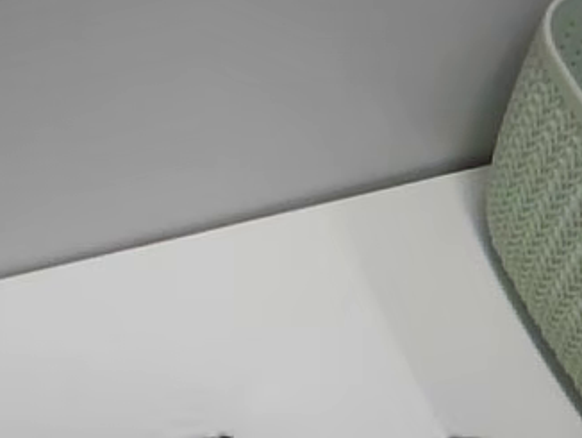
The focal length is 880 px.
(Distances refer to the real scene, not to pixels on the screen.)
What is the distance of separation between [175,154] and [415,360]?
10.4 cm

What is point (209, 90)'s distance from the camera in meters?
0.256

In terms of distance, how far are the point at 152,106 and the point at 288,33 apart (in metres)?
0.044

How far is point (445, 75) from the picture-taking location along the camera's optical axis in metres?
0.304

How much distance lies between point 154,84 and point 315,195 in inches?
3.81

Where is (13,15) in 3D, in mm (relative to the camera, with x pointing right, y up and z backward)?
(-64, 46, -208)

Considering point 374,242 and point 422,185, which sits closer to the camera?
point 374,242

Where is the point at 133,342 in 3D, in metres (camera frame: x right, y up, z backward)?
(-0.049, -0.038, -0.274)

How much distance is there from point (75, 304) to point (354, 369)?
0.300 feet

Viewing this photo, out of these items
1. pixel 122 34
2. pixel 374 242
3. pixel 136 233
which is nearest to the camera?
pixel 122 34

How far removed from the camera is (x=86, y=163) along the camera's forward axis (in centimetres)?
25.7

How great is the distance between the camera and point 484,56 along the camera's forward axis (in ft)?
0.999

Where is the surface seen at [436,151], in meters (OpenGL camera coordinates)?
(0.056, 0.026, -0.340)

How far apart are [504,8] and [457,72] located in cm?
2.7

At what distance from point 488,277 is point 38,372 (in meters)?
0.161

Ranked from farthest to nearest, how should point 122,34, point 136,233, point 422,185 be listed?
point 422,185
point 136,233
point 122,34

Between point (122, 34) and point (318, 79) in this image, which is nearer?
point (122, 34)

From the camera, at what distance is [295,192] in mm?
317

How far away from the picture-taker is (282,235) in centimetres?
31.3

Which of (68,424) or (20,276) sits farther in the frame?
(20,276)

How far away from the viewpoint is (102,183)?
0.267 metres

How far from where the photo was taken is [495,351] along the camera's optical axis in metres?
0.301

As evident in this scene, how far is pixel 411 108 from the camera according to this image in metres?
0.310
